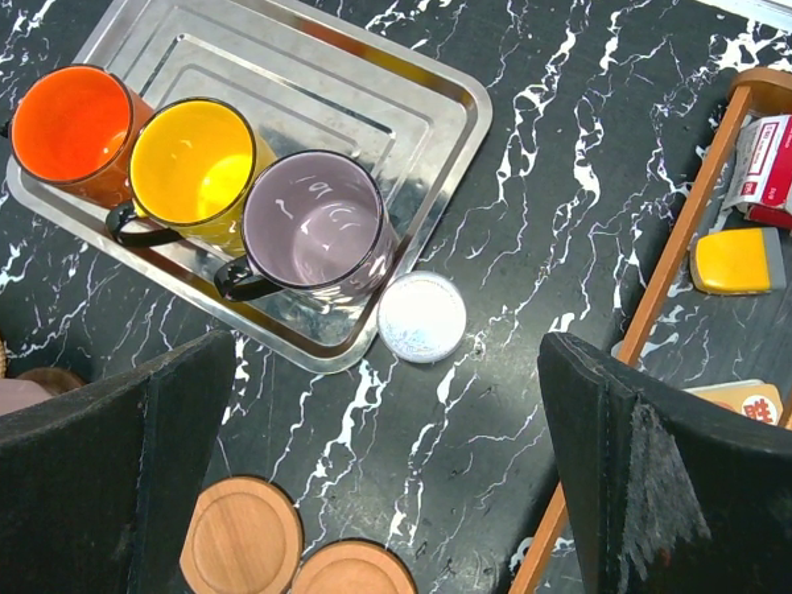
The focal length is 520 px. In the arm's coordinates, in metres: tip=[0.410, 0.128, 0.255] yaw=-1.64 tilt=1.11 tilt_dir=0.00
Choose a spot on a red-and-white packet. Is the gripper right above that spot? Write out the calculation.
Red-and-white packet: pixel (780, 185)
Spot straight below the gripper: (436, 376)
Error right in the image ≈ 0.231 m
Error up in the image ≈ 0.120 m
Image right, in the arm's axes = (cos(yaw), sin(yaw)) = (cos(-1.64), sin(-1.64)) = (-0.069, -0.998)
Image up, in the arm's axes = (-sin(yaw), cos(yaw)) = (0.998, -0.069)
Move = error right × image right + error up × image up = 0.231 × (-0.069, -0.998) + 0.120 × (0.998, -0.069) = (0.104, -0.239) m
Target = tip + move = (0.410, 0.128) + (0.104, -0.239) = (0.514, -0.111) m
Distance to move = √(0.104² + (-0.239)²) = 0.261 m
Lined up (within 0.02 m)? 0.261 ≥ 0.02, so no
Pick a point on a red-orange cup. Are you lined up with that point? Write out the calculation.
Red-orange cup: pixel (77, 122)
Spot straight below the gripper: (436, 376)
Error right in the image ≈ -0.262 m
Error up in the image ≈ 0.183 m
Image right, in the arm's axes = (cos(yaw), sin(yaw)) = (cos(-1.64), sin(-1.64)) = (-0.069, -0.998)
Image up, in the arm's axes = (-sin(yaw), cos(yaw)) = (0.998, -0.069)
Move = error right × image right + error up × image up = -0.262 × (-0.069, -0.998) + 0.183 × (0.998, -0.069) = (0.201, 0.249) m
Target = tip + move = (0.410, 0.128) + (0.201, 0.249) = (0.611, 0.377) m
Distance to move = √(0.201² + 0.249²) = 0.320 m
Lined up (within 0.02 m)? 0.320 ≥ 0.02, so no
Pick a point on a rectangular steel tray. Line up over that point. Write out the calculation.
Rectangular steel tray: pixel (189, 29)
Spot straight below the gripper: (436, 376)
Error right in the image ≈ -0.213 m
Error up in the image ≈ 0.298 m
Image right, in the arm's axes = (cos(yaw), sin(yaw)) = (cos(-1.64), sin(-1.64)) = (-0.069, -0.998)
Image up, in the arm's axes = (-sin(yaw), cos(yaw)) = (0.998, -0.069)
Move = error right × image right + error up × image up = -0.213 × (-0.069, -0.998) + 0.298 × (0.998, -0.069) = (0.312, 0.192) m
Target = tip + move = (0.410, 0.128) + (0.312, 0.192) = (0.722, 0.320) m
Distance to move = √(0.312² + 0.192²) = 0.366 m
Lined up before moving (within 0.02 m)? 0.366 ≥ 0.02, so no
